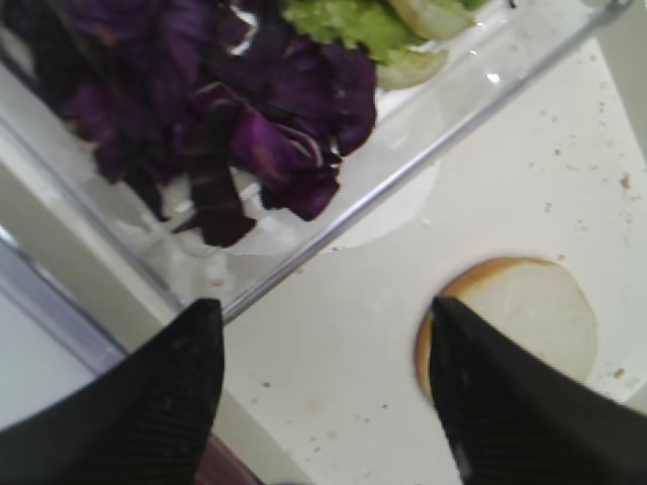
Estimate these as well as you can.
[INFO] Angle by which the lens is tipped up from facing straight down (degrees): 24
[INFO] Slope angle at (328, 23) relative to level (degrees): 3
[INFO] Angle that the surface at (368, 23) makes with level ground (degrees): 20
